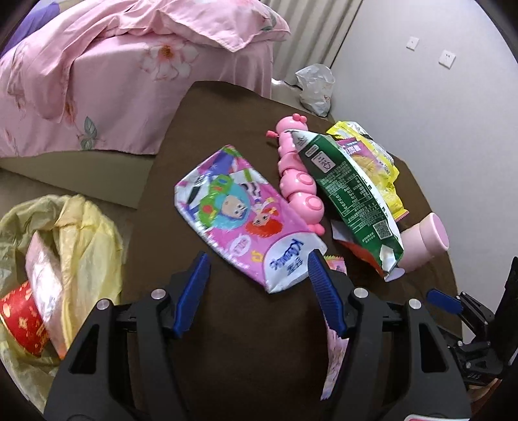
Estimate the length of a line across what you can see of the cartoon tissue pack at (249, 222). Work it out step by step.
Real span ~ 6.1 cm
Opposite edges: (218, 254), (278, 194)
Span in the image = sqrt((278 - 218)**2 + (254 - 194)**2) = 85 px
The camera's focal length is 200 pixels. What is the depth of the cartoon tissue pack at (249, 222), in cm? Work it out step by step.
Distance = focal length * real span / span in the image = 200 * 6.1 / 85 = 14.4 cm
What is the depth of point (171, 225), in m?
0.130
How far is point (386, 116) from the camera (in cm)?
85.6
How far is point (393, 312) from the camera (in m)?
0.060
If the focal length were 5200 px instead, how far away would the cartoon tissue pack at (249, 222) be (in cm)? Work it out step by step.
Distance = focal length * real span / span in the image = 5200 * 6.1 / 85 = 373.2 cm
